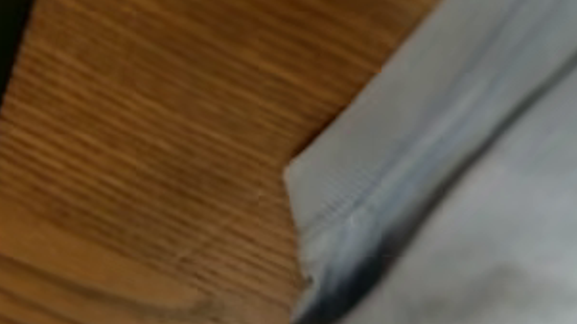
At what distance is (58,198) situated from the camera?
0.582ft

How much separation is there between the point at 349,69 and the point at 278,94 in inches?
0.75

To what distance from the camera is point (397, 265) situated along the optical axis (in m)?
0.162

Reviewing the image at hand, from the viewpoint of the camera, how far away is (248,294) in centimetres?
17.1

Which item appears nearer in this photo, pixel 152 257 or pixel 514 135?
pixel 514 135

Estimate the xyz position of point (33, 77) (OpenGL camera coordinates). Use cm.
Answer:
(-6.4, 2.1, -17.3)

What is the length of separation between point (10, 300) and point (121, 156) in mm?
55

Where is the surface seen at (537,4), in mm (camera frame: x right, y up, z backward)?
(60, 38, -147)

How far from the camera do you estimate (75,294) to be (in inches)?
7.12

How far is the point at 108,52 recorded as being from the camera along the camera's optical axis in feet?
0.554

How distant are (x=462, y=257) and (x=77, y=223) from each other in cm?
10.4

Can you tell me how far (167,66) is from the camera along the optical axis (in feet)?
0.547

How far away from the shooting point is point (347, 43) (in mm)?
157

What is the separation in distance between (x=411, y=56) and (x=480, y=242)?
0.167ft

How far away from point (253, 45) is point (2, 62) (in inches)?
2.49

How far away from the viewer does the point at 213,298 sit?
6.82 inches

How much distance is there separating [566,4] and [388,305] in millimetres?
88

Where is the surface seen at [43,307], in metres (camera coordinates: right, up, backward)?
(-0.068, -0.041, -0.183)

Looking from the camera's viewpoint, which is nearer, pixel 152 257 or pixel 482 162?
pixel 482 162

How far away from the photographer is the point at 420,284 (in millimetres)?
162
